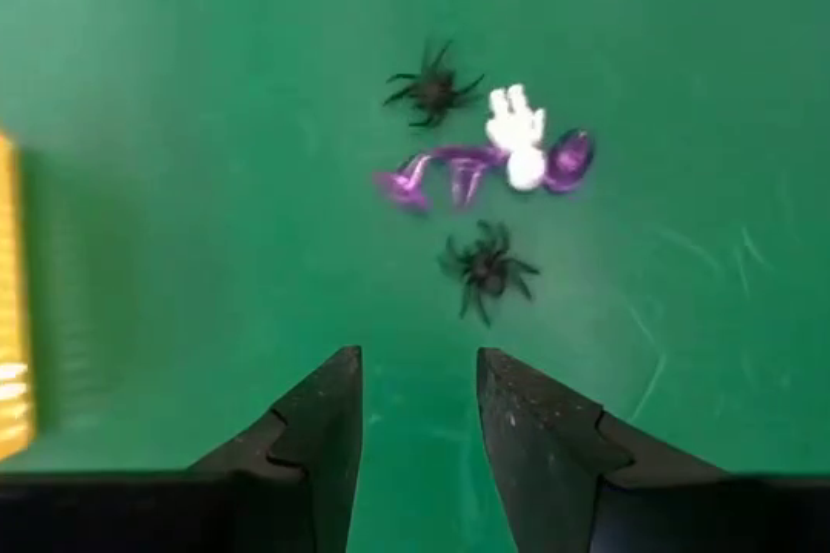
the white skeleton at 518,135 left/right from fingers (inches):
right by 1.5
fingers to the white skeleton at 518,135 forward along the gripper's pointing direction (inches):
3.1
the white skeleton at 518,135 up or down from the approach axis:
up
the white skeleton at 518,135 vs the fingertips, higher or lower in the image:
higher
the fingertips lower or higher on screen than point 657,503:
higher
